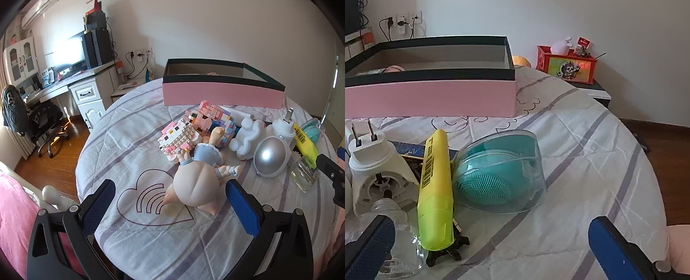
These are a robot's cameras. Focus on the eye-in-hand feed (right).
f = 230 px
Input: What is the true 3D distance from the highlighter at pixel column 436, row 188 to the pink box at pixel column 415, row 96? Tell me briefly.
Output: ~15.9 cm
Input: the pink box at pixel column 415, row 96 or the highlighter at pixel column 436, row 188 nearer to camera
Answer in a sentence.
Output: The highlighter is closer to the camera.
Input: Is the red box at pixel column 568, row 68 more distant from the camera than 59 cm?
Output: yes
